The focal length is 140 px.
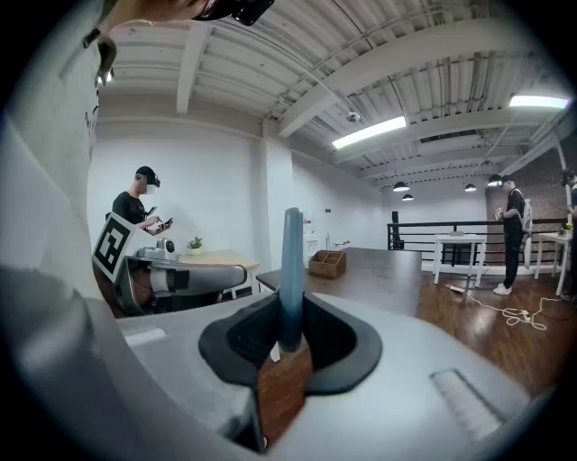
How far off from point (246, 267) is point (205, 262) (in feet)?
1.611

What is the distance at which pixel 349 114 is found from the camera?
4.703 ft

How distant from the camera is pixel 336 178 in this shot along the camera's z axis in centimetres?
368.7

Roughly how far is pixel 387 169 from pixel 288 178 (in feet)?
12.891

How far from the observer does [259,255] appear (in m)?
2.248

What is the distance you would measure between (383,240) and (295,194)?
5874mm

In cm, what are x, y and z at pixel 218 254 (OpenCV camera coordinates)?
(-87.3, 32.9, 153.6)

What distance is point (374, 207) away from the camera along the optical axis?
5467mm

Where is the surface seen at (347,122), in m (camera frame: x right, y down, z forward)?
(1.157, -2.116, 2.231)

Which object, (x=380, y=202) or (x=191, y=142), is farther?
(x=380, y=202)

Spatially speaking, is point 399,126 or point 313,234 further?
point 313,234

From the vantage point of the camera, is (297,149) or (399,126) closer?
(399,126)

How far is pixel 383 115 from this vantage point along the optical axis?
1.844m

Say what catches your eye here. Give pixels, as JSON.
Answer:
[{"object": "knife", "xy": [292, 270]}]

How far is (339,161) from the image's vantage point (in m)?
3.379

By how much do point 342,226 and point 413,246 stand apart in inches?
148.66

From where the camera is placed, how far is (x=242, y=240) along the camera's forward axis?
2.073 metres

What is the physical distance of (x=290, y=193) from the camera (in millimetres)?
2382
